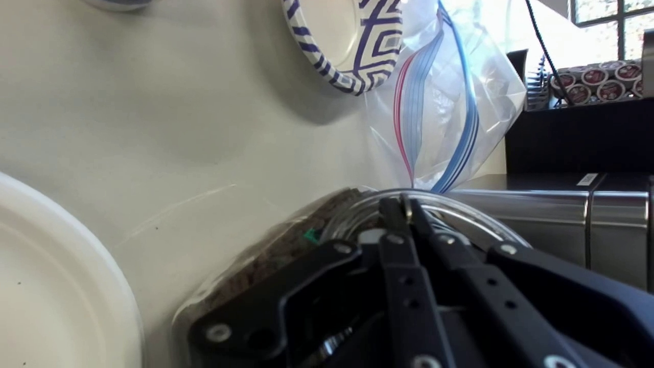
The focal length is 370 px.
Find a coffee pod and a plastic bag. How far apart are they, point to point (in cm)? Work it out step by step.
Coffee pod: at (611, 90), depth ≈ 83.5 cm
Plastic bag: at (443, 109), depth ≈ 33.4 cm
Offset across the image ≈ 54.5 cm
Depth offset = 83.5 - 33.4 = 50.1 cm
Distance = sqrt(offset across the image^2 + depth offset^2) = sqrt(54.5^2 + 50.1^2) = 74.0 cm
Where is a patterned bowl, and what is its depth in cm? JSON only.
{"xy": [346, 31], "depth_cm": 34.4}
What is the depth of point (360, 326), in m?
0.091
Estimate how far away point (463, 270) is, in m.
0.102
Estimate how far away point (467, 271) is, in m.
0.102
